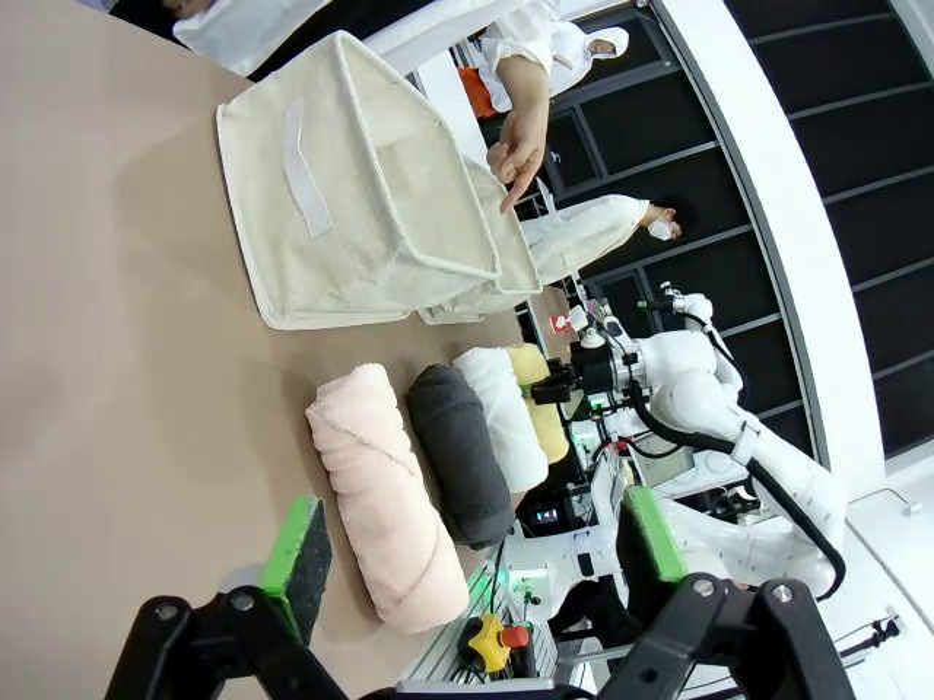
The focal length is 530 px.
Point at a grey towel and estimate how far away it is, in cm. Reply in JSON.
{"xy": [445, 409], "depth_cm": 55.2}
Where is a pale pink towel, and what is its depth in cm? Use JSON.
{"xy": [400, 540], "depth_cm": 37.9}
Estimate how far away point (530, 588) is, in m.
1.02
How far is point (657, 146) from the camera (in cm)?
421.1
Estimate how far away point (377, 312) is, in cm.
51.0
